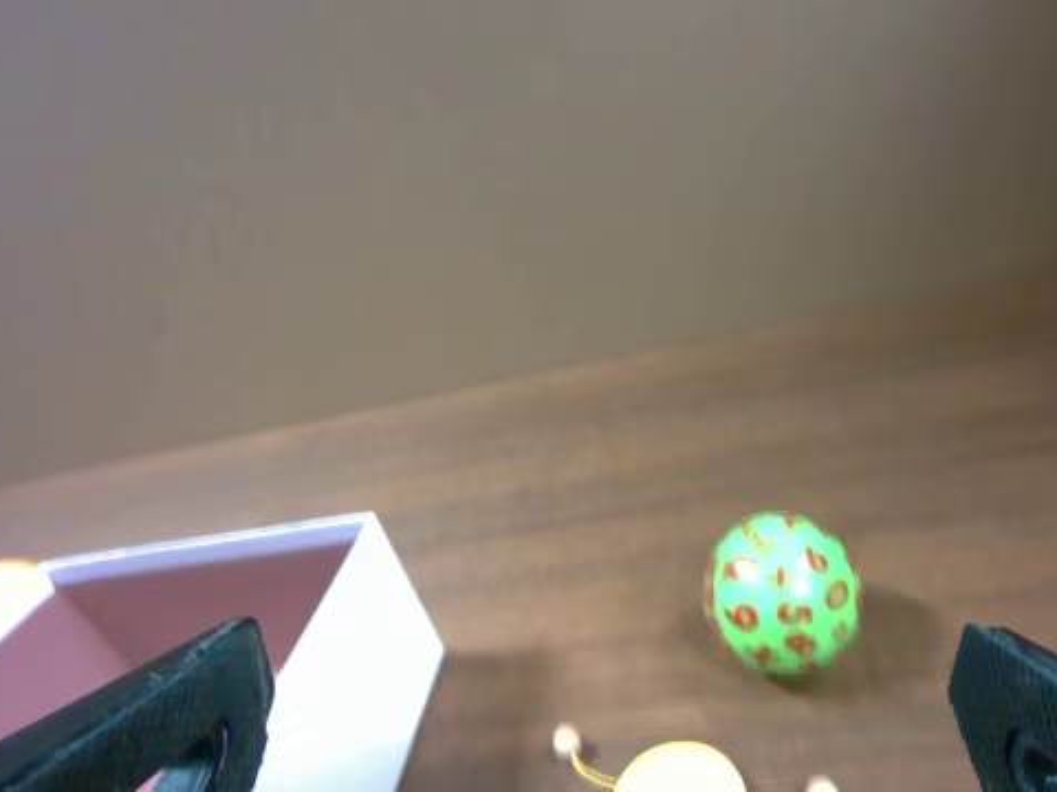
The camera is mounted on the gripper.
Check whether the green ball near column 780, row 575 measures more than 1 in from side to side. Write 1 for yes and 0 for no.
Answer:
1
